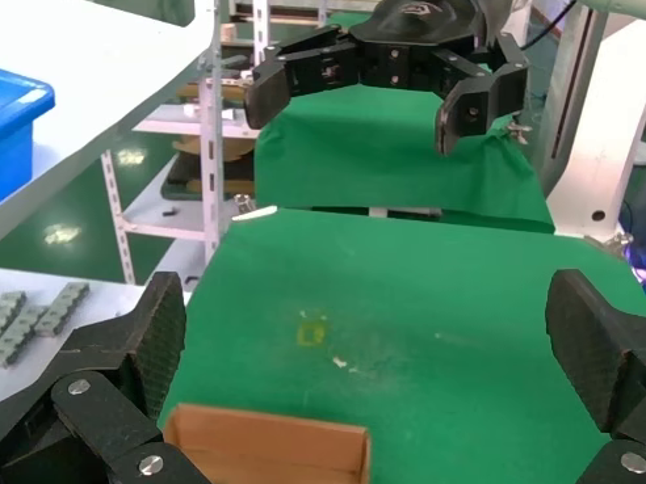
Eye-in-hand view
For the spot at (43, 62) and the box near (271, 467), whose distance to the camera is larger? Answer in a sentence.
From the camera's viewpoint, the farther of the spot at (43, 62) and the box near (271, 467) is the spot at (43, 62).
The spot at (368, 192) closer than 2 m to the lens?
yes
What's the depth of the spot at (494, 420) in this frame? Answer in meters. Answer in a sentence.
In camera coordinates, the spot at (494, 420) has a depth of 0.58 m.
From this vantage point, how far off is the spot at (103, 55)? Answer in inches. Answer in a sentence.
From where the picture was taken, the spot at (103, 55) is about 25 in away.
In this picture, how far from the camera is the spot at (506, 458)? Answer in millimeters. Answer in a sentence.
Relative to the camera, the spot at (506, 458) sits at a depth of 541 mm.
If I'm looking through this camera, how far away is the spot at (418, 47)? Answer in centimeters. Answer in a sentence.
The spot at (418, 47) appears at a camera distance of 33 cm.
